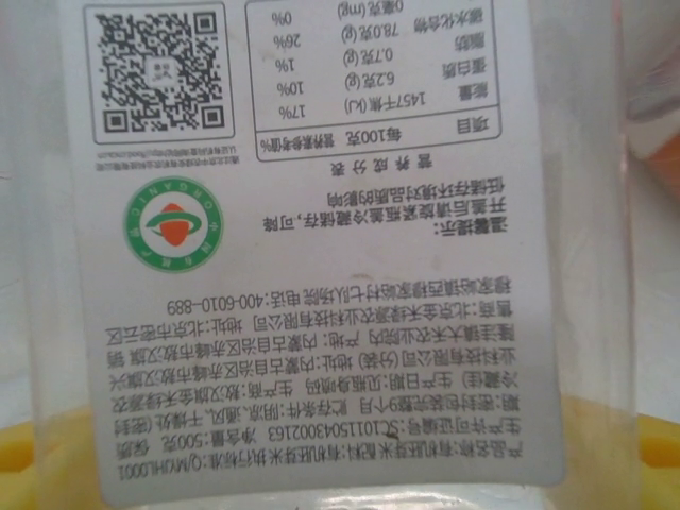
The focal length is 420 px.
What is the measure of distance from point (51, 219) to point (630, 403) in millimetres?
200

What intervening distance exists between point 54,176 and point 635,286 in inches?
7.74

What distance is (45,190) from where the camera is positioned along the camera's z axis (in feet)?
0.477

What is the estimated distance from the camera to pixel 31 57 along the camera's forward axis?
14.7cm

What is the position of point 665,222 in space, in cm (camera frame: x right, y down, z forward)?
(10.3, -1.0, 12.8)

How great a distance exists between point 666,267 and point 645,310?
15 millimetres

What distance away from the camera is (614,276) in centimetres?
12.9

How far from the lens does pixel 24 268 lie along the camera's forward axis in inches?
5.72

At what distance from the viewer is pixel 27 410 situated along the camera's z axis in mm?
143

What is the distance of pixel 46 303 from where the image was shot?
0.472ft

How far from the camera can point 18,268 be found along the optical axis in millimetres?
145

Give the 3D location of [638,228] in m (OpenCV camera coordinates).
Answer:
(0.095, -0.009, 0.129)

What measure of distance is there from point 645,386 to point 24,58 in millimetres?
235

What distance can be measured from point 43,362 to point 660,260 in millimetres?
206

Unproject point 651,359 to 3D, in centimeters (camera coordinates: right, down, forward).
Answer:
(9.8, 3.2, 12.7)

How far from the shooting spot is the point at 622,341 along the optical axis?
0.128m

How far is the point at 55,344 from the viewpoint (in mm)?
143
